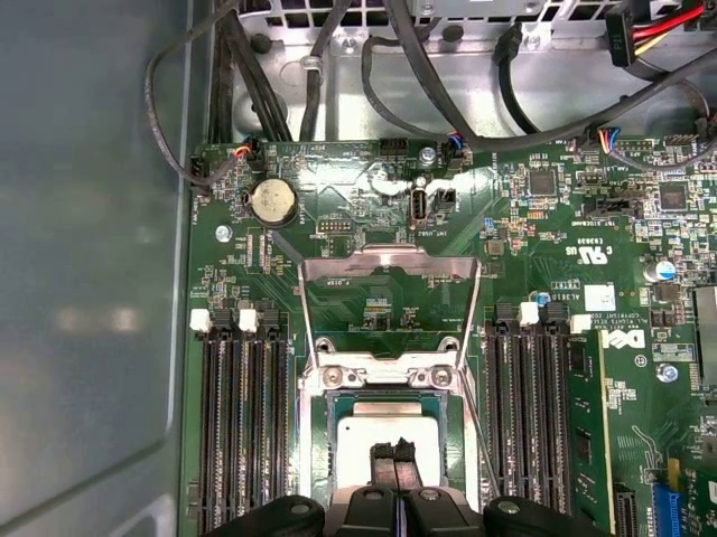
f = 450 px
* **lens-to-spot at pixel x=509, y=282 distance:** 197 millimetres
* **nearest to cam (the spot at pixel x=558, y=178|the spot at pixel x=42, y=257):** the spot at pixel x=42, y=257
* **camera-to-socket seen at x=316, y=386 distance:** 191 millimetres
* **the spot at pixel x=495, y=378 depth:** 190 millimetres
* **more remote of the spot at pixel x=379, y=157 and the spot at pixel x=598, y=443:** the spot at pixel x=379, y=157
